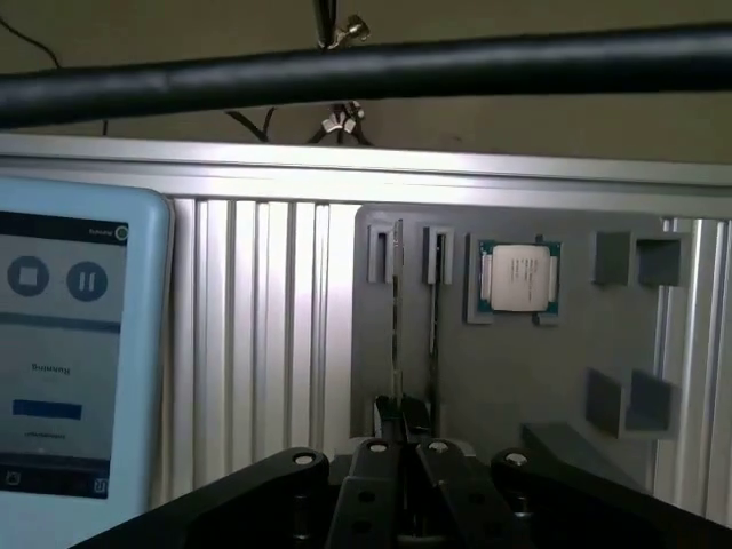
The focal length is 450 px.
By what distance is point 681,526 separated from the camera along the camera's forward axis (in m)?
0.08

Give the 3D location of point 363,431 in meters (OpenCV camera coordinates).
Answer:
(-0.001, 0.102, 0.303)

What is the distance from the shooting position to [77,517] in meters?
0.26

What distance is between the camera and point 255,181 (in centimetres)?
29.7

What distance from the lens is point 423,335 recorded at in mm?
302

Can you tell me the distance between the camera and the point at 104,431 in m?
0.26

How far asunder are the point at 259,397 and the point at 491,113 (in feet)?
3.47

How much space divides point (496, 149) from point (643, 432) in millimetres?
994

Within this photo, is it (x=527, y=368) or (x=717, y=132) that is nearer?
(x=527, y=368)

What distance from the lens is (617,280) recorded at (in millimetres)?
279

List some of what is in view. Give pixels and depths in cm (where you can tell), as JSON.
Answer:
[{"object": "grey matte plastic holder", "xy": [516, 376], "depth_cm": 30.5}, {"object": "table", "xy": [264, 321], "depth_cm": 30.4}, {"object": "ram", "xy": [396, 321]}]

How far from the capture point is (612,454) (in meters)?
0.31

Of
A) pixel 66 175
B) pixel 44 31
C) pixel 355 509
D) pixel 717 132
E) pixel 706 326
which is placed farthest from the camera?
pixel 717 132

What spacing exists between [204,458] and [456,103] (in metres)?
1.07

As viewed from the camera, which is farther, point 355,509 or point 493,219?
point 493,219

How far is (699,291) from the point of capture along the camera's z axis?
1.031 feet

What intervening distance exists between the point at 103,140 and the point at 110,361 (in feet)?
0.47

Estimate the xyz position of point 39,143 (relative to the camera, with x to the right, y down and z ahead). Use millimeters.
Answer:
(-211, -88, 287)
